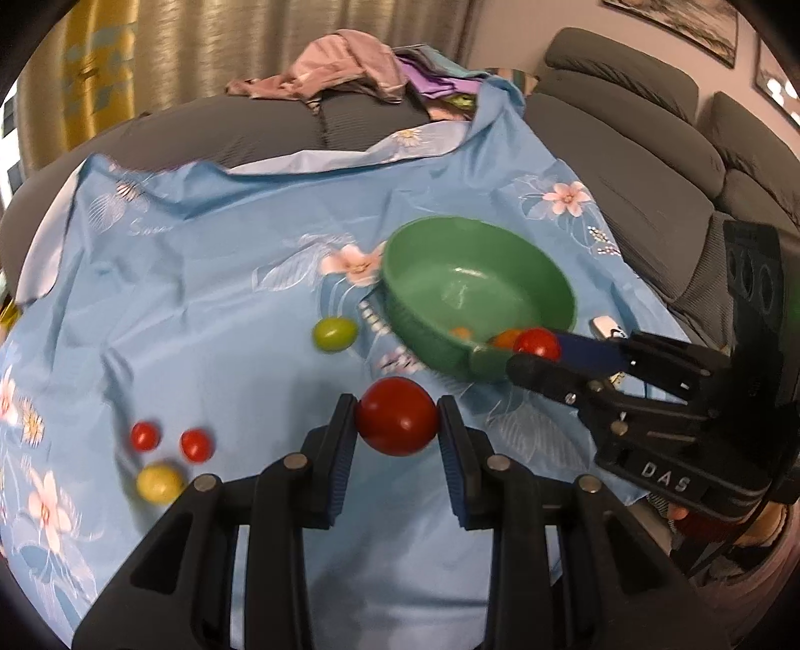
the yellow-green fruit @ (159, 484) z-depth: 15 centimeters.
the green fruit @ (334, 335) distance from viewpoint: 28 centimeters.
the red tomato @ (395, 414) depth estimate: 10 centimeters.
